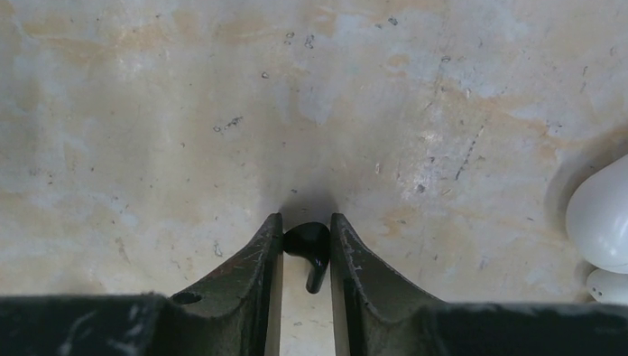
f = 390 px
1. In this photo, does the surface at x=285, y=55 lie less than 7 centimetres from the point the shot was taken from?
No.
2. I want to know how far the surface at x=468, y=170 is from the surface at x=291, y=171. A rough figure will do. Write numbers in words.
Seven centimetres.
3. Now find how far the surface at x=285, y=55 is from the surface at x=447, y=59. A rough figure will do. Write numbers in words.
Six centimetres.
